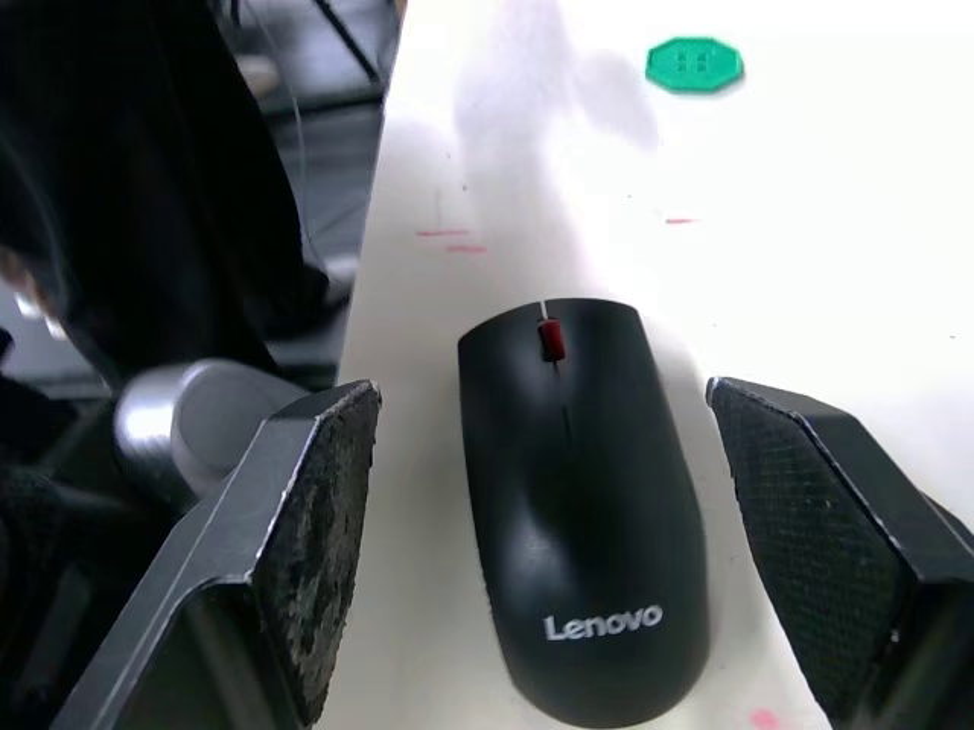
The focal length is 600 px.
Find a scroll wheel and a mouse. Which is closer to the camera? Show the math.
Scroll wheel: pixel (553, 342), depth: about 17.5 cm
Mouse: pixel (583, 498), depth: about 15.0 cm
Depths: 15.0 < 17.5
Closer: mouse
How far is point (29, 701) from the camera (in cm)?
23.6
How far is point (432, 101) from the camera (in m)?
0.303
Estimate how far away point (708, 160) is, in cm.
26.0
